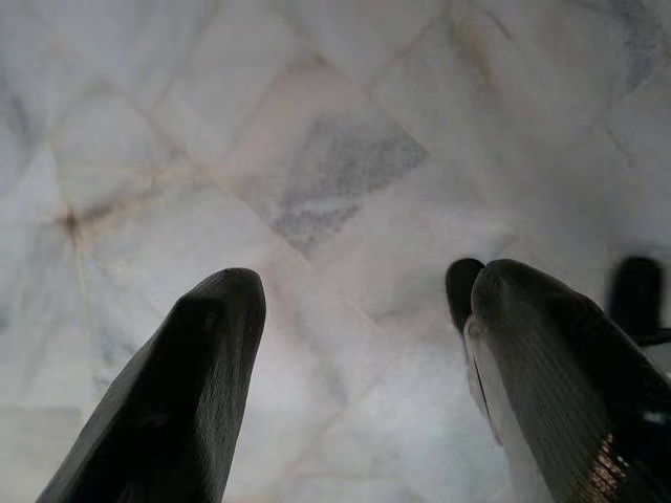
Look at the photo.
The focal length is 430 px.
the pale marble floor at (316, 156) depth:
25.4 in
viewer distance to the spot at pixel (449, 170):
24.5 in
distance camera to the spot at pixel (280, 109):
25.6 in
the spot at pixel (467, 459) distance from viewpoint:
24.9 in
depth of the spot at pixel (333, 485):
25.9 in
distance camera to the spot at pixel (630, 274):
23.1 in
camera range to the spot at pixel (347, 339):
25.4 in
